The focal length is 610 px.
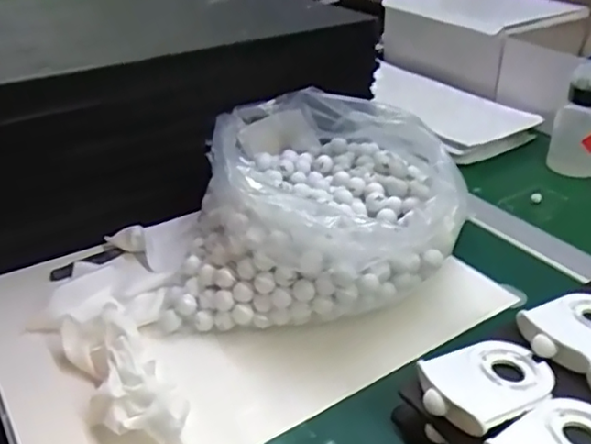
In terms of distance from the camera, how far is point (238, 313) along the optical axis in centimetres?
46.0

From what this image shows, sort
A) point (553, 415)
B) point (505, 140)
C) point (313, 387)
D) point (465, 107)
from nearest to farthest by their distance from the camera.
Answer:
point (553, 415) → point (313, 387) → point (505, 140) → point (465, 107)

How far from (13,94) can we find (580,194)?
2.046ft

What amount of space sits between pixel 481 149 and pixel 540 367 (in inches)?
15.66

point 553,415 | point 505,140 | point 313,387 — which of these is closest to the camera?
point 553,415

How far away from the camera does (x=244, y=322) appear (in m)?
0.463

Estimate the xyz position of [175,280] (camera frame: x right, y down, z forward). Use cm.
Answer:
(-9.5, 4.6, 47.9)

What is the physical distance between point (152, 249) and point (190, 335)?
0.388ft

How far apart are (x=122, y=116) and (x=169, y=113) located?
44 mm

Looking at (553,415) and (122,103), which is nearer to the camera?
(553,415)

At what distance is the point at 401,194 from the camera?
50.1 cm

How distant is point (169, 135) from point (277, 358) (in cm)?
24.9

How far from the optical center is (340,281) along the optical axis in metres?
0.430

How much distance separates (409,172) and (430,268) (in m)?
0.104

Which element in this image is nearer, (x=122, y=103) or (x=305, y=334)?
(x=305, y=334)

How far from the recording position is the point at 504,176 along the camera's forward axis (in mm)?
729

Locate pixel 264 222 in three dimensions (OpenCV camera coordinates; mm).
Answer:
(-23, 0, 446)

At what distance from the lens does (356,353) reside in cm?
44.4

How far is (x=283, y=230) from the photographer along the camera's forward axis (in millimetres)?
441

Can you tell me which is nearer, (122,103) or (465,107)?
(122,103)

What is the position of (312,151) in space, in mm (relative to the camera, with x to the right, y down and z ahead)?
(17, -70, 601)

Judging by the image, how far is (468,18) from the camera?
114.3 cm

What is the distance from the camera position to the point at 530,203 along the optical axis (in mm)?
652
